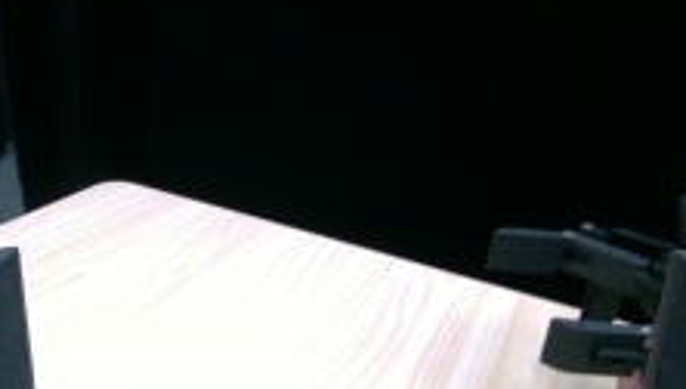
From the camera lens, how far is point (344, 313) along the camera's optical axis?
48.9cm

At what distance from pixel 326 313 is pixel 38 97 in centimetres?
141.9

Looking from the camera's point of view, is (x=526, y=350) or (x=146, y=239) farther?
(x=146, y=239)

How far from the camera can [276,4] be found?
146.5cm

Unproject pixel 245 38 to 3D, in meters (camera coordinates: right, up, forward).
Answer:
(-0.224, 0.353, 1.525)

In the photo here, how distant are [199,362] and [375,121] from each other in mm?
1058

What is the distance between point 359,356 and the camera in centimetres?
44.0

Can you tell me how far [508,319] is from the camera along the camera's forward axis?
1.662ft

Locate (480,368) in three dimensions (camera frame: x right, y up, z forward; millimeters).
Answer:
(89, -115, 444)

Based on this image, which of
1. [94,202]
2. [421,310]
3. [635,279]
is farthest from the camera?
[94,202]

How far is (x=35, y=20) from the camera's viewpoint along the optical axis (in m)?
1.57

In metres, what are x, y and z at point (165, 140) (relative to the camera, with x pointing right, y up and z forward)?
(-0.470, 0.142, 1.737)

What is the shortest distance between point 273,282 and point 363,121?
95.6 centimetres

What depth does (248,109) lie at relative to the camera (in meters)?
1.58

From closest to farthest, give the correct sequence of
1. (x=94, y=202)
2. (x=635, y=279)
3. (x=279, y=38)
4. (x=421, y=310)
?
(x=635, y=279) → (x=421, y=310) → (x=94, y=202) → (x=279, y=38)

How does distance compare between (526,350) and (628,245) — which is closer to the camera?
(628,245)

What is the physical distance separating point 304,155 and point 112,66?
549 millimetres

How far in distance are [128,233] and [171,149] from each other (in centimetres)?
120.3

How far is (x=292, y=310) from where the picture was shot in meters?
0.48

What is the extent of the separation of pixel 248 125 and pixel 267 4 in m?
0.28

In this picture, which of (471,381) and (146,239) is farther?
(146,239)

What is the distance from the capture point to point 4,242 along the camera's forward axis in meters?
0.53

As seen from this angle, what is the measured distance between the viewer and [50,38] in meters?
1.59
